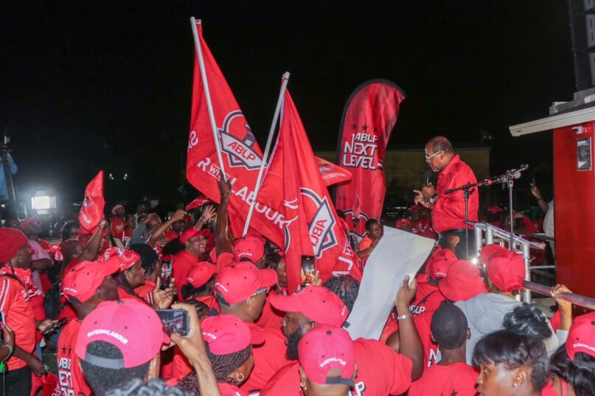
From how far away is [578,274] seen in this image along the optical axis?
7041 mm

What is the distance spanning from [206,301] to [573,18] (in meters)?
6.00

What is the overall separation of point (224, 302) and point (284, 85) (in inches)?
147

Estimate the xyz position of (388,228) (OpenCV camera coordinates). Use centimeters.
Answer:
(71, 24, 446)

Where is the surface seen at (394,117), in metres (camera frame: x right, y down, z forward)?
(1.71, -1.41, 10.07)

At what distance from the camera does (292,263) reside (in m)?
6.19

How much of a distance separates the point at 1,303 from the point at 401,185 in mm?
41133

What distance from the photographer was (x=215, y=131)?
6.67 metres

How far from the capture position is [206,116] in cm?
757

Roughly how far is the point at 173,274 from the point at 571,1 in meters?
6.23

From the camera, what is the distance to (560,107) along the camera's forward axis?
7.46 metres

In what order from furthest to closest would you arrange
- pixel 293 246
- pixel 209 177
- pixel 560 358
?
pixel 209 177
pixel 293 246
pixel 560 358

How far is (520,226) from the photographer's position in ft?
41.9

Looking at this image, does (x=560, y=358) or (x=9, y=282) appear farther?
(x=9, y=282)

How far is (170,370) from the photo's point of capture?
453 centimetres

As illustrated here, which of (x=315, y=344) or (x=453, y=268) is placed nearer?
(x=315, y=344)

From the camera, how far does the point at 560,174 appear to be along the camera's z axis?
736 centimetres

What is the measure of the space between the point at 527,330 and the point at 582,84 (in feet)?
16.8

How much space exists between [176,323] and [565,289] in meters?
2.89

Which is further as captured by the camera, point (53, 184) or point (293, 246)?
point (53, 184)

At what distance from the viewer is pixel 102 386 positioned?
222 cm

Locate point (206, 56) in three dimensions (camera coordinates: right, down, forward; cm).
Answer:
(-119, -184, 744)

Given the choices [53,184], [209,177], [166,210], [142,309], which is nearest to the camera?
[142,309]
